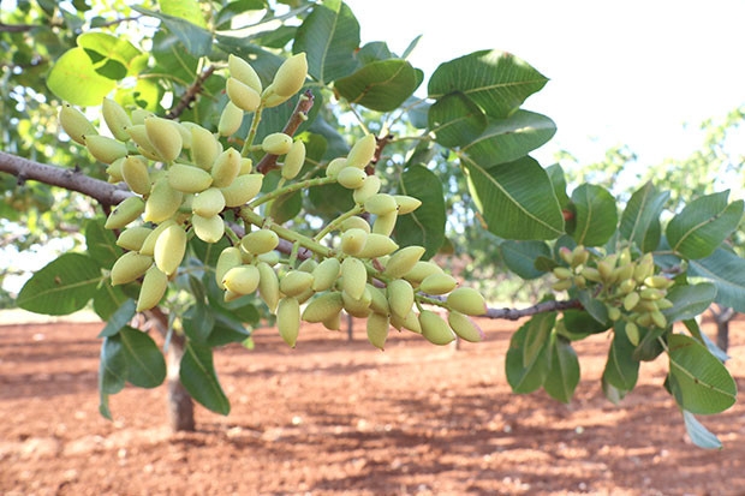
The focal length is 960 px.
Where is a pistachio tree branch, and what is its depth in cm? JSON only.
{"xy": [288, 129], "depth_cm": 48.6}
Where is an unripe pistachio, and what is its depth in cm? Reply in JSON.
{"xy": [170, 249], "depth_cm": 41.2}
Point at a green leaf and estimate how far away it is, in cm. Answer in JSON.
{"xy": [488, 81], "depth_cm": 60.5}
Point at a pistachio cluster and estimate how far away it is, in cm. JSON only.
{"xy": [255, 263], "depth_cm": 43.1}
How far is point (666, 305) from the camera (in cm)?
68.7
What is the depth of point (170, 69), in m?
0.721
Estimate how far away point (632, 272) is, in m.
0.714
